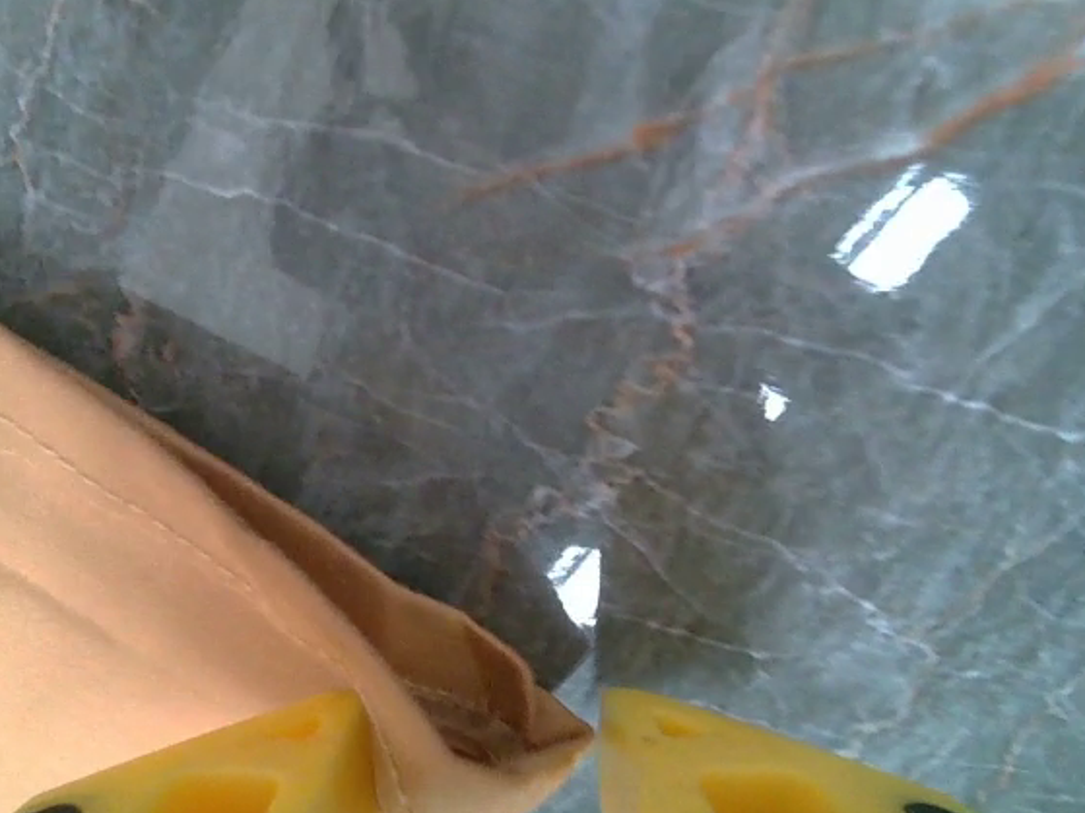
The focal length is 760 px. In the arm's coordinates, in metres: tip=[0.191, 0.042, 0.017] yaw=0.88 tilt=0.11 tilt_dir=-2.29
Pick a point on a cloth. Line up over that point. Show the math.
Cloth: at (86, 596)
Spot straight below the gripper: (488, 725)
Gap right in the picture ≈ -0.050 m
Gap up in the picture ≈ 0.015 m
Picture right, in the arm's axes = (cos(yaw), sin(yaw)) = (cos(0.88), sin(0.88)) = (0.637, 0.771)
Picture up, in the arm's axes = (-sin(yaw), cos(yaw)) = (-0.771, 0.637)
Move = gap right × picture right + gap up × picture up = -0.050 × (0.637, 0.771) + 0.015 × (-0.771, 0.637) = (-0.043, -0.029) m
Goal = tip + move = (0.191, 0.042) + (-0.043, -0.029) = (0.148, 0.013) m
Length of the move = √((-0.043)² + (-0.029)²) = 0.052 m
Lined up to begin with (within 0.02 m)? 0.052 ≥ 0.02, so no
